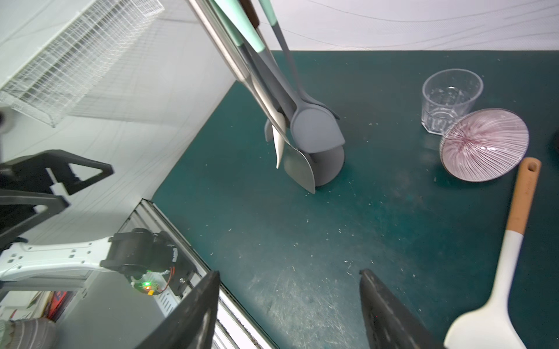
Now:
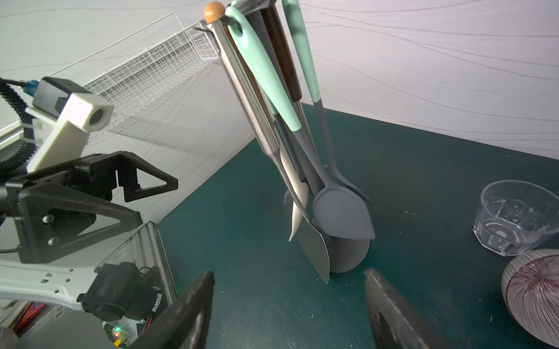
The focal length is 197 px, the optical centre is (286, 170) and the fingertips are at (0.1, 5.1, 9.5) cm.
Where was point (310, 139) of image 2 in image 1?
[275, 63]
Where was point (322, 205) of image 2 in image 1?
[298, 126]
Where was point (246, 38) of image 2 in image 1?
out of view
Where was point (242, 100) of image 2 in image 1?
[206, 28]
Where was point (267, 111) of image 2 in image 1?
[231, 38]
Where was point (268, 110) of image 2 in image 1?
[232, 38]
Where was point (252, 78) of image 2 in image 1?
[211, 4]
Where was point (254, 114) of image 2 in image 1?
[220, 40]
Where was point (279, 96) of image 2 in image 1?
[239, 16]
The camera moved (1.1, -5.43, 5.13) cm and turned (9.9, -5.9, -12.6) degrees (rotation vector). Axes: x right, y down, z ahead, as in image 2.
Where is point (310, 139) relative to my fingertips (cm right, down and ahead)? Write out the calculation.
Same point in image 1: (275, 63)
Lens distortion: small, but non-square pixels can throw off triangulation
Depth ≈ 25.4 cm
Right of the camera ≈ 3.1 cm
Down from the camera ≈ -3.7 cm
From the fingertips = (right, down, depth) - fingertips = (3.1, -3.7, 25.4) - (0.1, 5.1, 9.5) = (3.0, -8.8, 15.9) cm
Would closing now pinch that exact spot? no
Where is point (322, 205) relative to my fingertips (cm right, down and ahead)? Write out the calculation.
Same point in image 1: (298, 126)
Lens distortion: small, but non-square pixels can throw off triangulation
Depth ≈ 31.0 cm
Right of the camera ≈ 5.7 cm
Down from the camera ≈ 5.2 cm
From the fingertips = (right, down, depth) - fingertips = (5.7, 5.2, 31.0) - (0.1, 5.1, 9.5) = (5.6, 0.1, 21.5) cm
Would closing now pinch that exact spot? no
